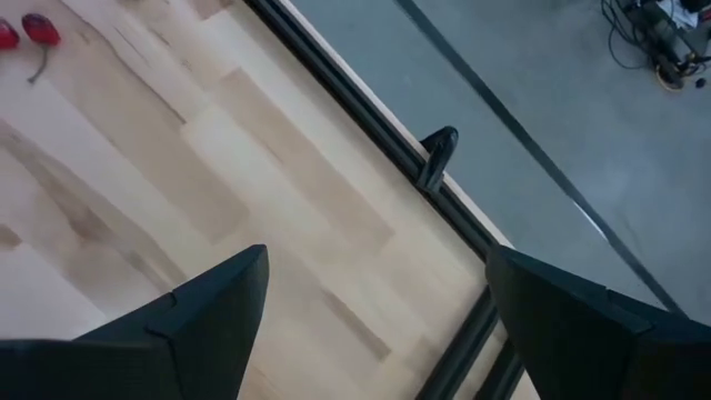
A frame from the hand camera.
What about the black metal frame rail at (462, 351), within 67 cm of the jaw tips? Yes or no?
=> yes
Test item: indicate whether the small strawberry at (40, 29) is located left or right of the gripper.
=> left
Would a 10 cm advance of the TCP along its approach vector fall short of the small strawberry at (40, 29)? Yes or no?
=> yes
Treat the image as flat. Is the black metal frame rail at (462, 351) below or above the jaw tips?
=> below
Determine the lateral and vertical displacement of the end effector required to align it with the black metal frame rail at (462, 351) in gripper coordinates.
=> right: 9.5 cm; down: 20.9 cm
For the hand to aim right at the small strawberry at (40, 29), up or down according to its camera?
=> up
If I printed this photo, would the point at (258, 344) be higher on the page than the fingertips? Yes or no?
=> no
